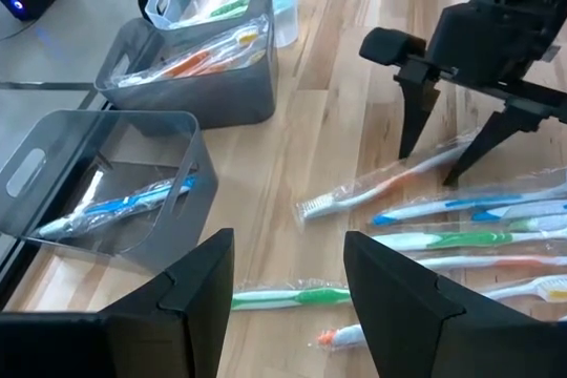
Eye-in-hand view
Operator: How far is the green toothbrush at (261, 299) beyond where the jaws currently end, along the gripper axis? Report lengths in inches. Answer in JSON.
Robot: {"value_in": 5.3}
